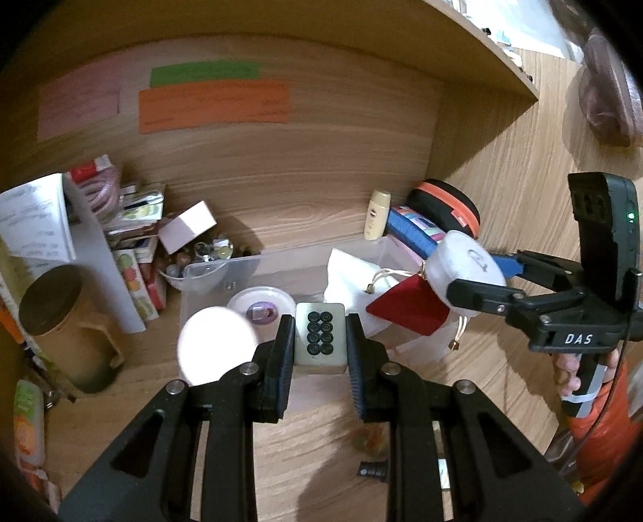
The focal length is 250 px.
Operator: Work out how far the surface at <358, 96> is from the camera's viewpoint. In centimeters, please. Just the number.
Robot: 33.3
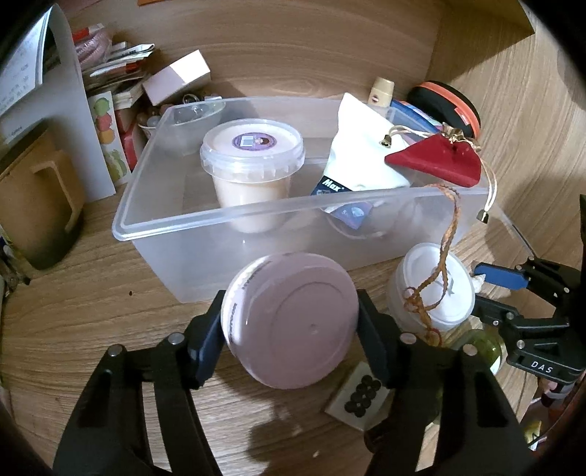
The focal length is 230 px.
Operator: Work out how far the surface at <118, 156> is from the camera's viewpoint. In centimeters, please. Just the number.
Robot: 16.9
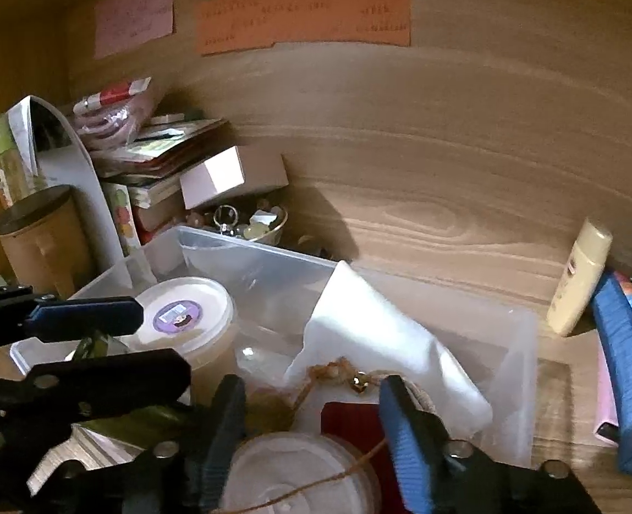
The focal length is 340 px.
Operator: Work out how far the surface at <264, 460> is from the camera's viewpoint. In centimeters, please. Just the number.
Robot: 11.6
